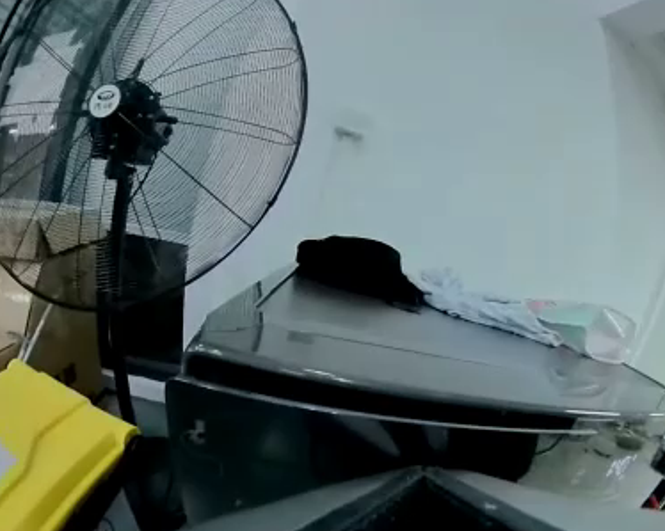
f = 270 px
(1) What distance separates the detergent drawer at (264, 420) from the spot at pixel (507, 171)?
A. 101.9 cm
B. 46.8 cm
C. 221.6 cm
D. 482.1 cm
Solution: A
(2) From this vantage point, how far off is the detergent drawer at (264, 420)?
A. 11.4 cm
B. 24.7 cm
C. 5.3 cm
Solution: A
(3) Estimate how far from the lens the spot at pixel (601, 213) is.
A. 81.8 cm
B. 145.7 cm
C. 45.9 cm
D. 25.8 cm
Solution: A
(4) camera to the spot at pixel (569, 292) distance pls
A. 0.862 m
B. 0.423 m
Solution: A
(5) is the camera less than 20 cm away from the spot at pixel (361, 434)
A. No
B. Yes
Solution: B
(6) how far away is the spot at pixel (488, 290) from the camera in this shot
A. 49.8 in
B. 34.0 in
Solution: B
